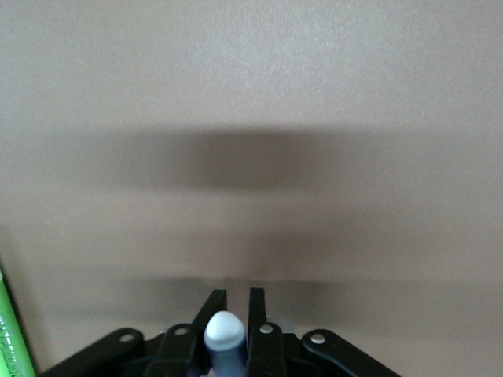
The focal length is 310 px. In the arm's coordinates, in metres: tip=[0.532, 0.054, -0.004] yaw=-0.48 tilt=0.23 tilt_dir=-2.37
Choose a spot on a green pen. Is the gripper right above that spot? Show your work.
Green pen: pixel (16, 364)
Where the gripper would land: (234, 306)
Error right in the picture ≈ -0.131 m
Error up in the picture ≈ -0.040 m
Picture right, in the arm's axes = (cos(yaw), sin(yaw)) = (cos(-0.48), sin(-0.48)) = (0.887, -0.462)
Picture up, in the arm's axes = (-sin(yaw), cos(yaw)) = (0.462, 0.887)
Move = error right · picture right + error up · picture up = -0.131 · (0.887, -0.462) + (-0.040) · (0.462, 0.887) = (-0.135, 0.025) m
Target = tip + move = (0.532, 0.054) + (-0.135, 0.025) = (0.397, 0.079) m
Length of the move = √((-0.135)² + 0.025²) = 0.137 m
Lined up (within 0.02 m)? 0.137 ≥ 0.02, so no
